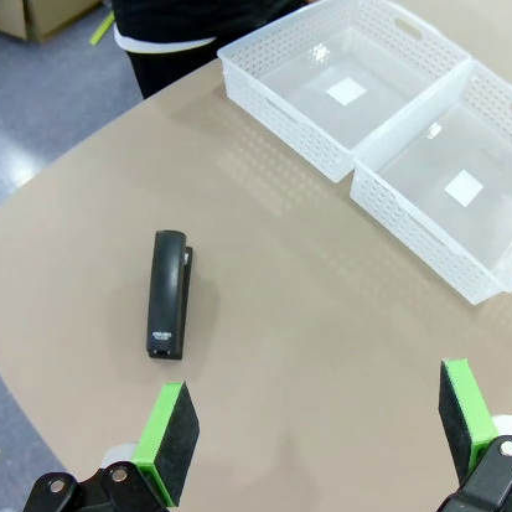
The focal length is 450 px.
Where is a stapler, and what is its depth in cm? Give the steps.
Pixel: (170, 294)
Edges: (162, 357), (175, 230)
Apparent size = √((175 − 162)² + (357 − 230)²) = 128 px
True size ≈ 11.8 cm
Depth = focal length × true size / apparent size = 450 × 11.8 / 128 = 41.5 cm
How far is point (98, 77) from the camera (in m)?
1.78
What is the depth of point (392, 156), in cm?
54.2
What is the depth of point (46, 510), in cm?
7.7
